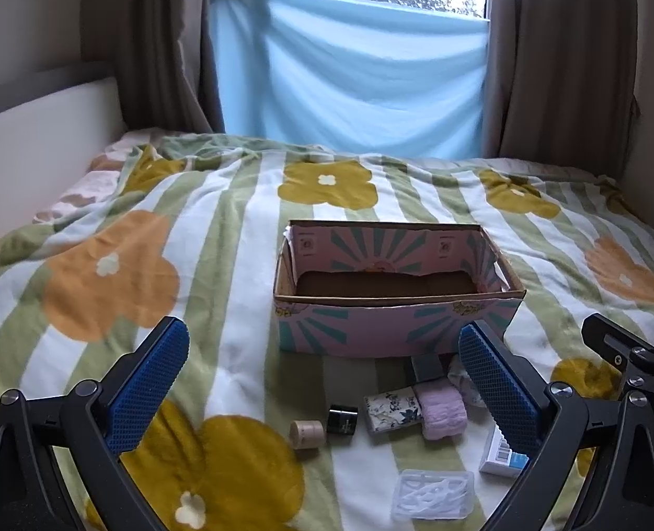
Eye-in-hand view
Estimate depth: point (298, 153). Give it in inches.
35.9 in
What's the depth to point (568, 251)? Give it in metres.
0.582 m
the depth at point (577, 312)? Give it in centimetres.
42.8 cm
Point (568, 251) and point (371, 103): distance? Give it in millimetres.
887 mm
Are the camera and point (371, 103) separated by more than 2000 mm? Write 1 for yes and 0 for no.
0
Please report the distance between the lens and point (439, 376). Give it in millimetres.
371 mm
